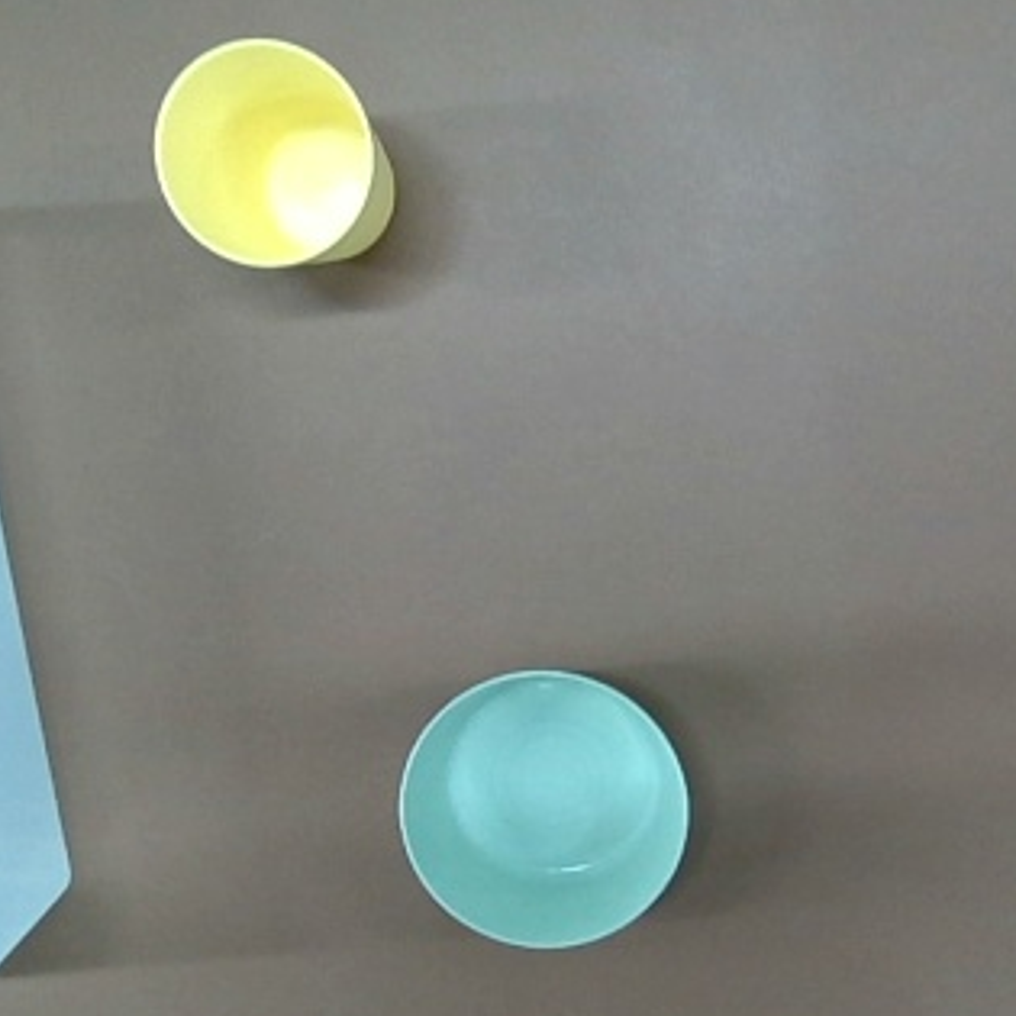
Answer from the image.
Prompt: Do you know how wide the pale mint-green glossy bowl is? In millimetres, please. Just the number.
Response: 124

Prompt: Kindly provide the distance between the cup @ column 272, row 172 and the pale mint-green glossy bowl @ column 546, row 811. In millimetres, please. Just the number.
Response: 296

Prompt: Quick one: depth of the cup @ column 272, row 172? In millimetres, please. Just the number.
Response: 512

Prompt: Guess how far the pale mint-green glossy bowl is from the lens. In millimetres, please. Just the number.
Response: 565

